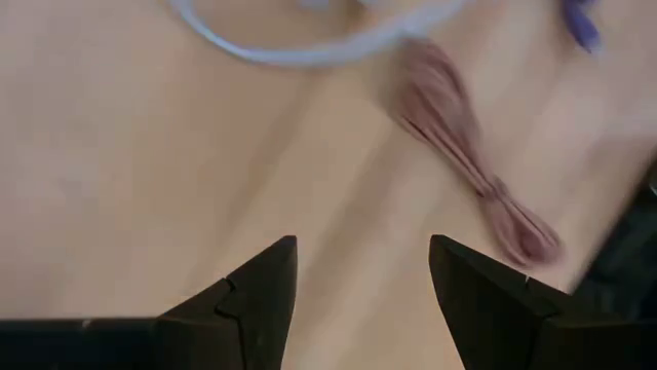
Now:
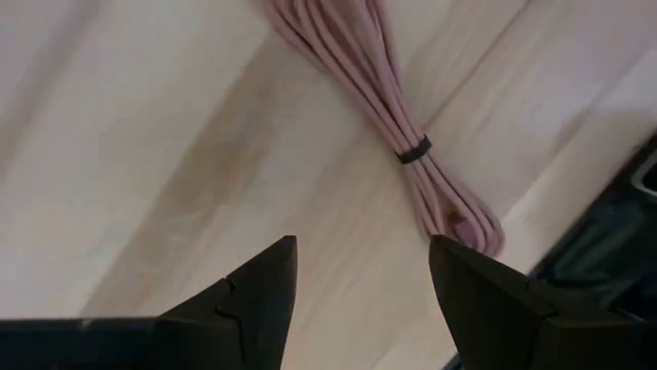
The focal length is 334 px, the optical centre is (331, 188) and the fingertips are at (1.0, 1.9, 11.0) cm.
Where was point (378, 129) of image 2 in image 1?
[467, 179]
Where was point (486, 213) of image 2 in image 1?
[548, 229]
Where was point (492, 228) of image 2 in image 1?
[554, 240]
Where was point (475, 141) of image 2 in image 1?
[533, 176]
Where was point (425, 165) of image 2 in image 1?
[500, 199]
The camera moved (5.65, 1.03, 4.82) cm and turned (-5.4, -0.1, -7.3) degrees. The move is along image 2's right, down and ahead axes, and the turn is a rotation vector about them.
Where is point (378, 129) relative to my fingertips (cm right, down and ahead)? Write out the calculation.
In image 1: (467, 179)
Lens distortion: small
With the camera's turn undone = (467, 179) rotated by (5.4, 0.1, 7.3) degrees = (470, 165)
Parallax in x = 470 - 378 = 92 px
Pixels from centre = 470 - 331 = 139 px
Depth = (focal length · move right - pixels from centre · move ahead) / parallax = (334 · 5.65 - 139 · 4.82) / 92 = (1887.1 - 669.98) / 92 = 1217.12 / 92 = 13.2 cm
Right of the camera = (x - centre x) · depth / focal length = (378 - 331) · 13.2 / 334 = 1.9 cm
Down from the camera = (y - centre y) · depth / focal length = (129 - 188) · 13.2 / 334 = -2.3 cm
From the fingertips = (right, down, depth) - fingertips = (1.9, -2.3, 13.2) - (1.0, 1.9, 11.0) = (0.9, -4.2, 2.2) cm
Would the fingertips close on that exact spot? no
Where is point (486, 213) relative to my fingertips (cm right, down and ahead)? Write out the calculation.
In image 1: (548, 229)
Lens distortion: small
With the camera's turn undone = (548, 229) rotated by (5.4, 0.1, 7.3) degrees = (542, 224)
Parallax in x = 542 - 486 = 56 px
Pixels from centre = 542 - 331 = 211 px
Depth = (focal length · move right - pixels from centre · move ahead) / parallax = (334 · 5.65 - 211 · 4.82) / 56 = (1887.1 - 1017.02) / 56 = 870.08 / 56 = 15.5 cm
Right of the camera = (x - centre x) · depth / focal length = (486 - 331) · 15.5 / 334 = 7.2 cm
Down from the camera = (y - centre y) · depth / focal length = (213 - 188) · 15.5 / 334 = 1.2 cm
From the fingertips = (right, down, depth) - fingertips = (7.2, 1.2, 15.5) - (1.0, 1.9, 11.0) = (6.2, -0.7, 4.5) cm
Would the fingertips close on that exact spot? no
